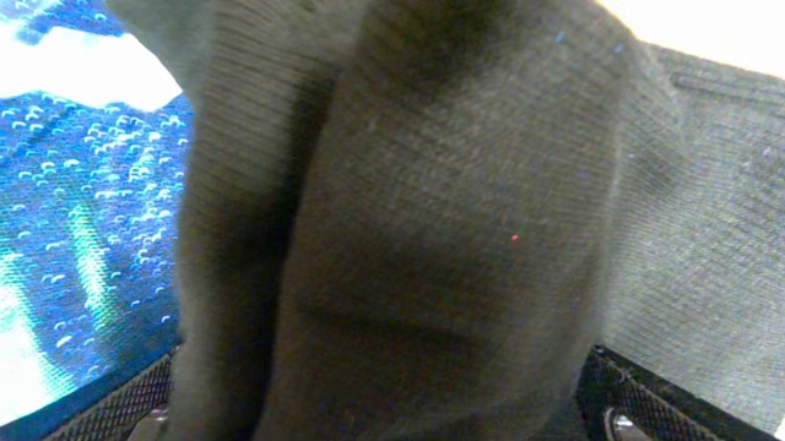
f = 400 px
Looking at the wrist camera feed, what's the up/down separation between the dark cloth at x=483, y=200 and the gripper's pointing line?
up 4.0 cm
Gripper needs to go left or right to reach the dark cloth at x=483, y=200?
right
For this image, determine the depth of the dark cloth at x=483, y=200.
8.2 cm
